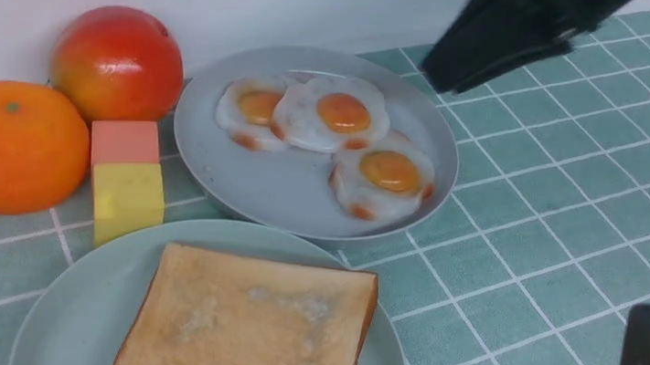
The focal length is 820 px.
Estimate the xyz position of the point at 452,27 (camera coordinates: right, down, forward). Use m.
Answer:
(0.070, -0.085, 0.447)

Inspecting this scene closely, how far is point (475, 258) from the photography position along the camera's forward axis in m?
0.496

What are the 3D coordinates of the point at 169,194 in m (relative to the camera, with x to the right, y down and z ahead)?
(-0.091, 0.007, 0.490)

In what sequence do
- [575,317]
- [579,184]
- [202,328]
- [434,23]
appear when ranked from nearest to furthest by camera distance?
[202,328] < [575,317] < [579,184] < [434,23]

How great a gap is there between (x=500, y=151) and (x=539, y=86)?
0.098 m

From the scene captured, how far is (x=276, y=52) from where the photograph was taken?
59.1cm

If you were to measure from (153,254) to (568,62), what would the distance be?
39.9 cm

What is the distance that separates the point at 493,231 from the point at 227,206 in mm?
166

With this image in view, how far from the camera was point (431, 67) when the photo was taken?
1.514 ft

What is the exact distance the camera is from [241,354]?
38.2cm

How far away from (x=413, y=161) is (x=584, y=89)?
200 mm

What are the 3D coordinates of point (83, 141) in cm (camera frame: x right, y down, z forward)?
(-13.3, -2.3, 46.2)

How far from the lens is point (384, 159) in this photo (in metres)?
0.525

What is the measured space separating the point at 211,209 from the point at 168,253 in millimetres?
83

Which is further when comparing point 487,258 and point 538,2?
point 487,258

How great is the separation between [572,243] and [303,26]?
24.9 cm

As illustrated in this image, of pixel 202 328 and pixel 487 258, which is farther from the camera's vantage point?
pixel 487 258

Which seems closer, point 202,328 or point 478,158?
point 202,328

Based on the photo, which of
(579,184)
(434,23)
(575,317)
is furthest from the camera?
(434,23)

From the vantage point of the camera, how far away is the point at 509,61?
0.436 m

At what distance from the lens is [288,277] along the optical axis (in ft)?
1.348

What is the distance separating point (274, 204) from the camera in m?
0.508

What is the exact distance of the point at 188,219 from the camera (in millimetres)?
481
